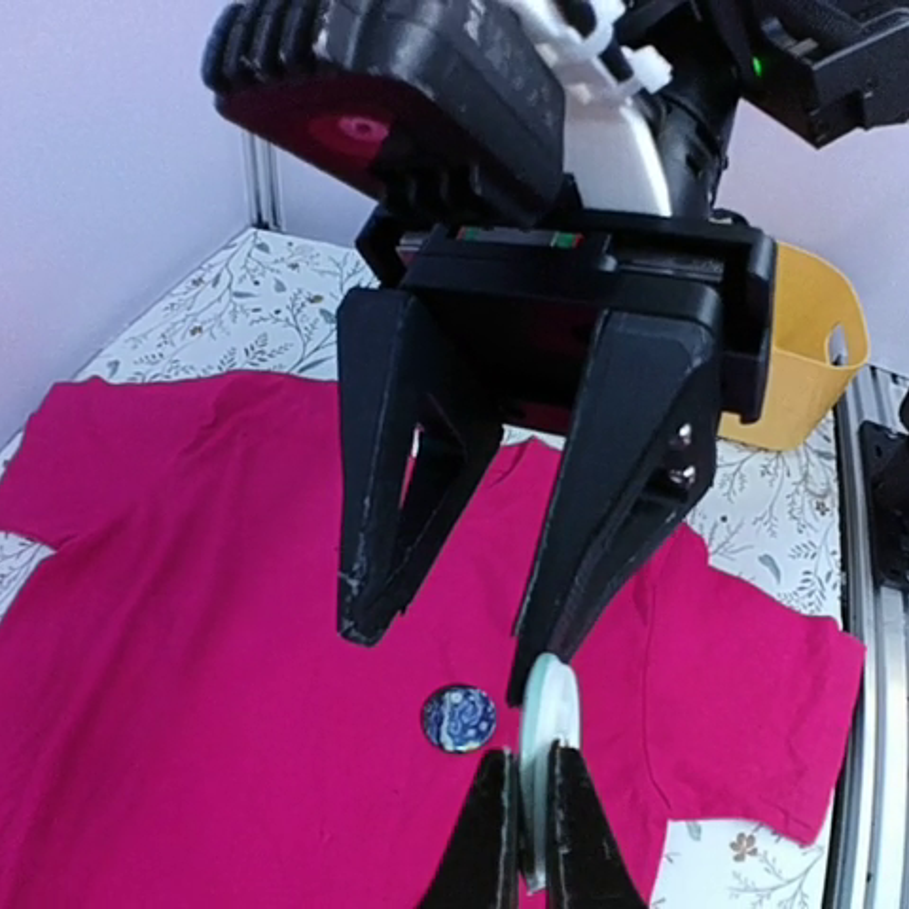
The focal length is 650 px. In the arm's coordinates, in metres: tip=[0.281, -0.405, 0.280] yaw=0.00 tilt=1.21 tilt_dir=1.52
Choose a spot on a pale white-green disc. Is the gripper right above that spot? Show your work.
Pale white-green disc: at (550, 730)
Where the gripper would land: (462, 892)
Gap right in the image: about 0.002 m
Gap up in the image: about 0.005 m
Image right, in the arm's axes = (cos(yaw), sin(yaw)) = (cos(0.00), sin(0.00)) = (1.000, 0.000)
Image up, in the arm's axes = (-sin(yaw), cos(yaw)) = (0.000, 1.000)
Move = gap right * image right + gap up * image up = 0.002 * (1.000, 0.000) + 0.005 * (0.000, 1.000) = (0.002, 0.005) m
Target = tip + move = (0.281, -0.405) + (0.002, 0.005) = (0.283, -0.400) m
Length of the move = sqrt(0.002^2 + 0.005^2) = 0.005 m
Lined up (within 0.02 m)? 0.005 < 0.02, so yes
